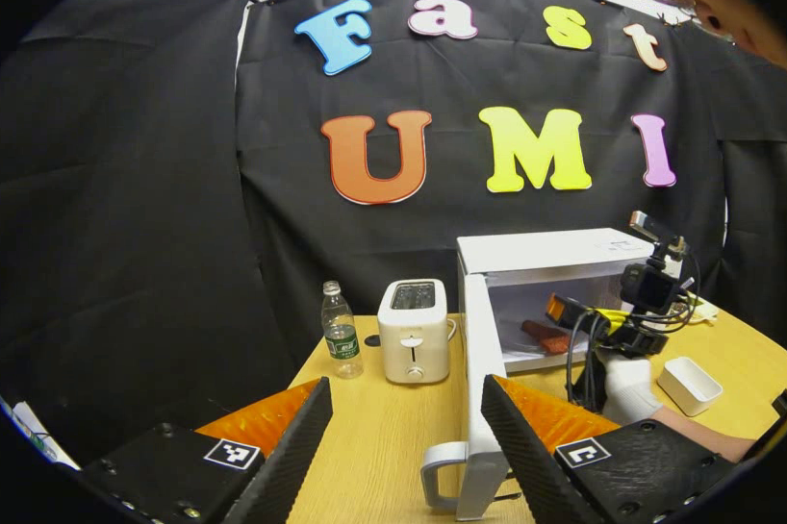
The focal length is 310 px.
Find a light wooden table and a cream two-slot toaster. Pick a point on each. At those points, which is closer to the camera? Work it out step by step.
Light wooden table: at (378, 474), depth ≈ 30.2 cm
Cream two-slot toaster: at (415, 330), depth ≈ 48.1 cm
Compare the depths: 30.2 < 48.1
Closer to the camera: light wooden table
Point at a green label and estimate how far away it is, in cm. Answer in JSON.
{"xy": [341, 330], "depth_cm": 50.8}
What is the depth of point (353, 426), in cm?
40.3
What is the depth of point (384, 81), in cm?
76.7
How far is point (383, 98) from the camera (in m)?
0.777
